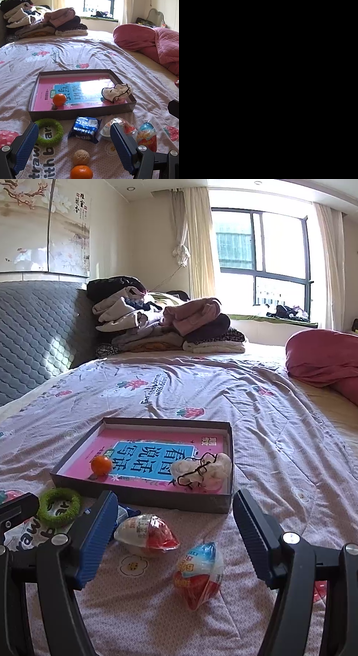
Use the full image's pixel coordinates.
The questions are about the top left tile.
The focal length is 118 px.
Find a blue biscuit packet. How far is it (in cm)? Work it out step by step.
Pixel: (85, 129)
Opposite edges: (72, 126), (97, 131)
Apparent span = √((97 − 72)² + (131 − 126)²) = 25 px
Physical span ≈ 5.5 cm
Depth = focal length × physical span / apparent span = 118 × 5.5 / 25 = 26.0 cm
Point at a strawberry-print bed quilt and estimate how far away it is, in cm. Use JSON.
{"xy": [1, 96], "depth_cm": 35.1}
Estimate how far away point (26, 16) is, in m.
1.052
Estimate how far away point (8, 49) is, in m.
0.780
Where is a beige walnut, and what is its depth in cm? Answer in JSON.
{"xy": [81, 157], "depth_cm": 20.0}
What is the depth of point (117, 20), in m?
2.548
